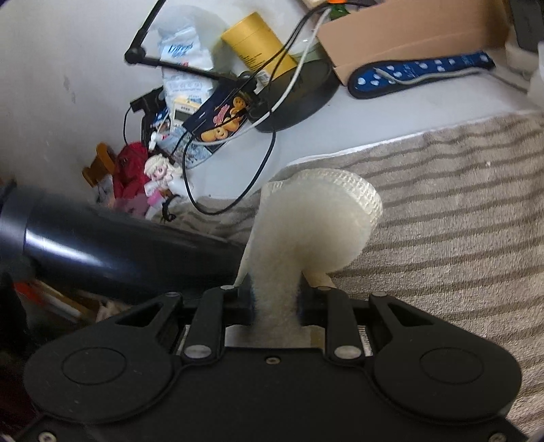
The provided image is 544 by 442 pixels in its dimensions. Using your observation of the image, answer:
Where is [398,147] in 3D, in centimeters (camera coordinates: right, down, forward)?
(10.9, -6.0, 19.1)

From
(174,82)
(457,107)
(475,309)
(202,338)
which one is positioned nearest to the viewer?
(202,338)

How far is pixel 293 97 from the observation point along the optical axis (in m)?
0.313

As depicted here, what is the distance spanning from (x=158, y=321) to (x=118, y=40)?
714mm

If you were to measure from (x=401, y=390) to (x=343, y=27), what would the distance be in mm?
332

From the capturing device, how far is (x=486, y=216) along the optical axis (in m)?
0.116

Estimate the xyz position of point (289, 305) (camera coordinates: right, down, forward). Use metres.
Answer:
(0.007, 0.034, 0.095)

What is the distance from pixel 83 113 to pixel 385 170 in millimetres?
1005

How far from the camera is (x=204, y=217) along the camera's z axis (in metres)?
0.313

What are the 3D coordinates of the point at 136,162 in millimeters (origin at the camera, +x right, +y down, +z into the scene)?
(-416, -174, 689)

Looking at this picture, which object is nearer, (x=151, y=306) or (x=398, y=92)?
(x=151, y=306)

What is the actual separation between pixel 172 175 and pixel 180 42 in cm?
21.9

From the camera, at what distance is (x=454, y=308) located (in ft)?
0.345

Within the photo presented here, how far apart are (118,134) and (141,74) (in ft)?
1.038

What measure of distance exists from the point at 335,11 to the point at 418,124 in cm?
17.9

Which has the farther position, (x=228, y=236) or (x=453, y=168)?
(x=228, y=236)

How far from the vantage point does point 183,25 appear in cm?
27.8

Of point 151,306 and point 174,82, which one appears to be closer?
point 151,306

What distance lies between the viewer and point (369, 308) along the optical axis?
0.273ft

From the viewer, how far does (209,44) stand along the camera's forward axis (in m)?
0.325

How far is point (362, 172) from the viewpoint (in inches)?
7.91

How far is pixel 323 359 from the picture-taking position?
0.054 meters

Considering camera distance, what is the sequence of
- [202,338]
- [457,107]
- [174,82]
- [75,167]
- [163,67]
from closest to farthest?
[202,338] → [457,107] → [163,67] → [174,82] → [75,167]
